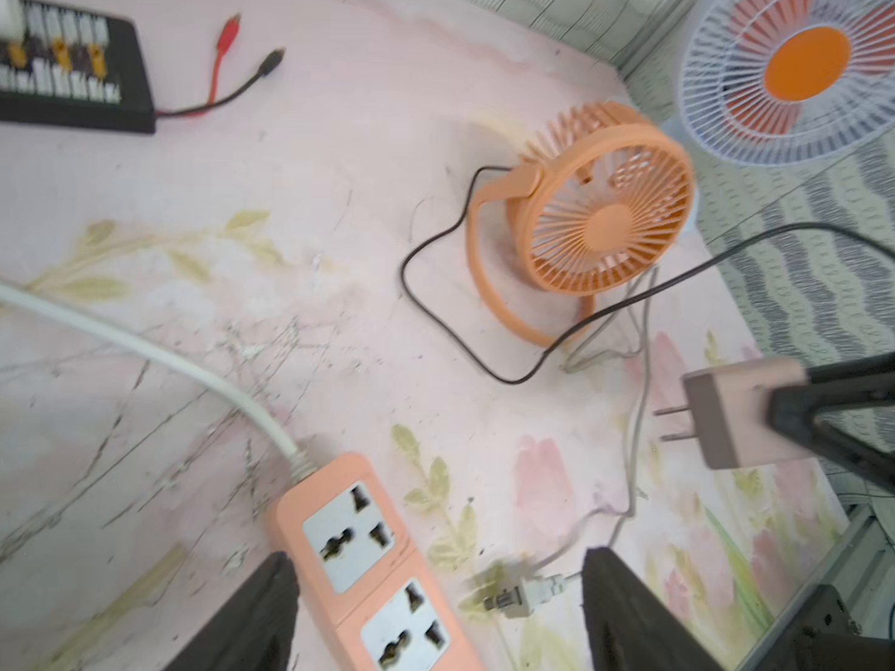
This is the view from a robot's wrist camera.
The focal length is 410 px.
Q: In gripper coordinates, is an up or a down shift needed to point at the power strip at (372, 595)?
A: down
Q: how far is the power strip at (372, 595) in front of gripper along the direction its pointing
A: 54 millimeters
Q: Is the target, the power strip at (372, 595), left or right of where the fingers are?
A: left
